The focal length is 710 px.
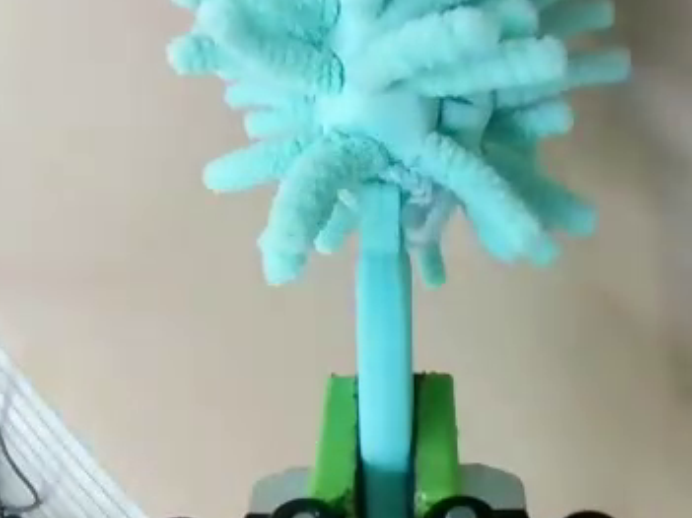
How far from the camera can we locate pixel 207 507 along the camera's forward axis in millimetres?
359

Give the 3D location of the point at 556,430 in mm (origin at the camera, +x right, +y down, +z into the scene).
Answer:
(75, 62, 242)

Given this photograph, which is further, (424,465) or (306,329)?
(306,329)

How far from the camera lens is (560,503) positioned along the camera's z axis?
0.248 m

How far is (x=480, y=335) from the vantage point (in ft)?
0.818

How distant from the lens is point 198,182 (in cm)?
30.5

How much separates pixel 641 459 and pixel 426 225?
6.23 inches

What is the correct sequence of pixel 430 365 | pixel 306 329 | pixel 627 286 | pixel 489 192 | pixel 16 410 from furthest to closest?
pixel 16 410 > pixel 306 329 > pixel 430 365 > pixel 627 286 > pixel 489 192

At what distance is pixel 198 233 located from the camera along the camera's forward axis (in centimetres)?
31.3

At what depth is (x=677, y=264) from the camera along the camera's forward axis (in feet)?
0.675

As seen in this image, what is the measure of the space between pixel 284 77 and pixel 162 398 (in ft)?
0.916

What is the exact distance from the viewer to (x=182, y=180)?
0.311 meters

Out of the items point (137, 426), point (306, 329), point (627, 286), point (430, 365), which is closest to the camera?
point (627, 286)

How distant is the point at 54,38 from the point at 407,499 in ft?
1.039

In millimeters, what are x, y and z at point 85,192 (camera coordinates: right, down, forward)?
(-135, -34, 352)

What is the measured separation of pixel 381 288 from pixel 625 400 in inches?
5.69

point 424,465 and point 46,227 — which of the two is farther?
point 46,227

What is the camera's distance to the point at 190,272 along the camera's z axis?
1.057ft

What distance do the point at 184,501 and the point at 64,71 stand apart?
23.7 centimetres

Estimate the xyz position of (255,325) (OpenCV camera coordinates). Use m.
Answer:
(-0.039, 0.029, 0.307)

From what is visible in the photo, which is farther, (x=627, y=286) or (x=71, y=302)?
(x=71, y=302)

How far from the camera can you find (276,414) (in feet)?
1.031

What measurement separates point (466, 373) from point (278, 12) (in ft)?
0.584
